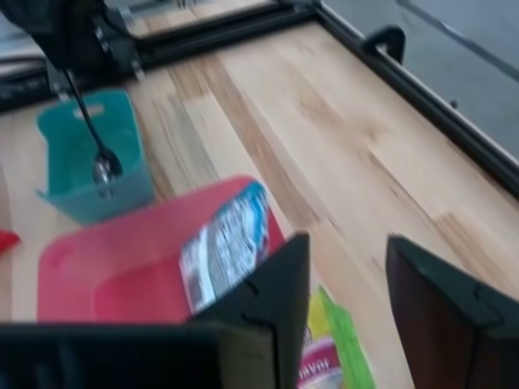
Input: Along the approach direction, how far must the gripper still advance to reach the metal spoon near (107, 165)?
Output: 29.7 centimeters
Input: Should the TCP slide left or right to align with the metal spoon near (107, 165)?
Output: left
